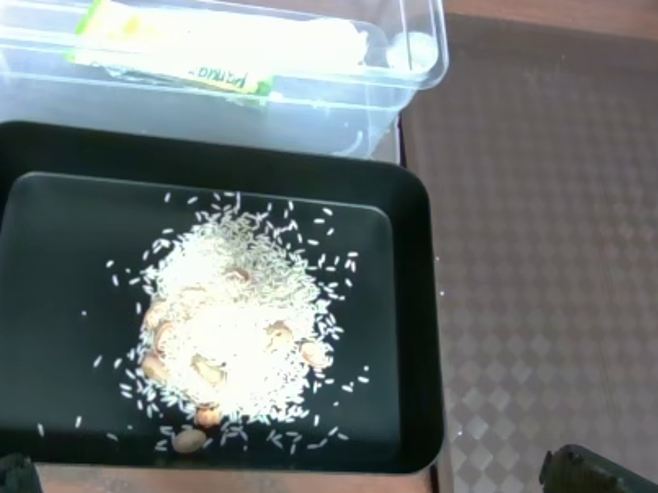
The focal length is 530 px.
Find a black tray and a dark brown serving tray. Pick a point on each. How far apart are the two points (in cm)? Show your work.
Black tray: at (72, 193), depth: about 33.3 cm
Dark brown serving tray: at (622, 312), depth: about 37.1 cm
Difference in the image plane: about 37.9 cm
Depth difference = 37.1 - 33.3 = 3.8 cm
Total distance = sqrt(difference in the image plane^2 + depth difference^2) = sqrt(37.9^2 + 3.8^2) = 38.1 cm
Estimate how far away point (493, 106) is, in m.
0.412
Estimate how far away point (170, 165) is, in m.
0.332
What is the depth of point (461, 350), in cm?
34.1
